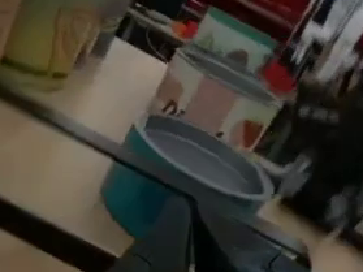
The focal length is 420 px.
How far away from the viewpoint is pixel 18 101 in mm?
130

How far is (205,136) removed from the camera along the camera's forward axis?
0.202 meters

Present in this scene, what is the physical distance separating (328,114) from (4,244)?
399 millimetres

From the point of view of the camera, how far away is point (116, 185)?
0.545 ft

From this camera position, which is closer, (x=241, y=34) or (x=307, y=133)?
(x=241, y=34)

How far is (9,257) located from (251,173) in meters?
0.224

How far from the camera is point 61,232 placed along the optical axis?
14.1 centimetres

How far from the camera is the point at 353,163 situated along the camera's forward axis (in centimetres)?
71.9

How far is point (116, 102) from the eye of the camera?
11.49 inches

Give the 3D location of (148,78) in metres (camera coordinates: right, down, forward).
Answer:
(-0.031, -0.054, 0.398)

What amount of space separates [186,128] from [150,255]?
13.2 centimetres

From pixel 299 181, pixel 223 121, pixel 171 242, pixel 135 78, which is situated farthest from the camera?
pixel 299 181

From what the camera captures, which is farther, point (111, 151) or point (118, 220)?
point (118, 220)

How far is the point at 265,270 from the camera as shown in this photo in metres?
0.069

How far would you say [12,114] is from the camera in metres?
0.196

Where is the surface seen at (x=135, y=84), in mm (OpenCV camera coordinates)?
(-40, -44, 361)

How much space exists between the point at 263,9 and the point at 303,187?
3.559 meters
